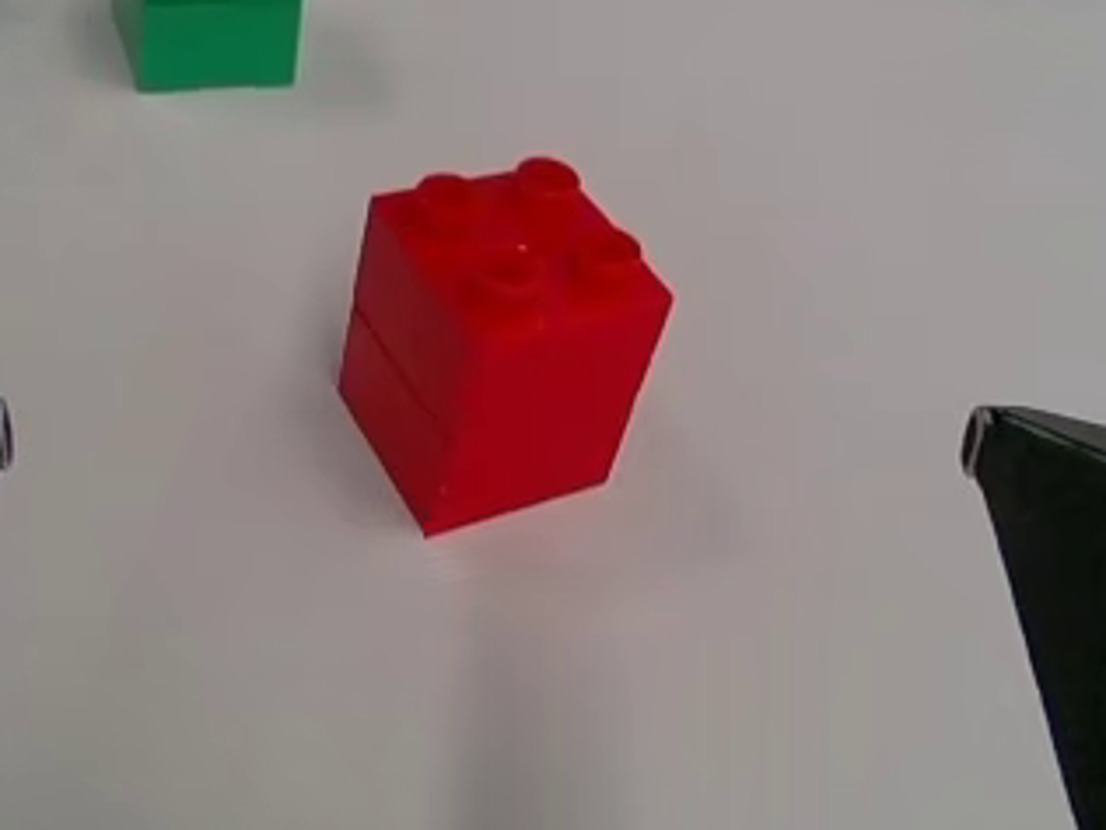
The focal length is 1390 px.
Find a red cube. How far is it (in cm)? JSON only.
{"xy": [502, 351], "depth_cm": 16.9}
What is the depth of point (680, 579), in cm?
18.9
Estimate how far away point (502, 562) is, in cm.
18.8
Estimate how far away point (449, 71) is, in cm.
27.7
